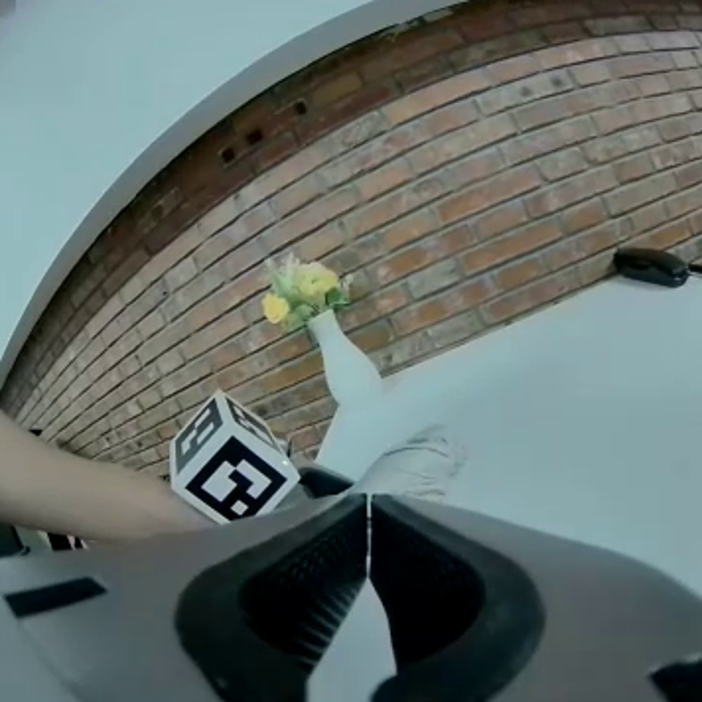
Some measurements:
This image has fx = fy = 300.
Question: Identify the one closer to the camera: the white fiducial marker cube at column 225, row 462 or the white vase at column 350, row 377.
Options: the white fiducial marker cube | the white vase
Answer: the white fiducial marker cube

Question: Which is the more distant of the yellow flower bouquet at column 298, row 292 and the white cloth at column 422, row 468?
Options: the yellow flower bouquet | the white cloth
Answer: the yellow flower bouquet

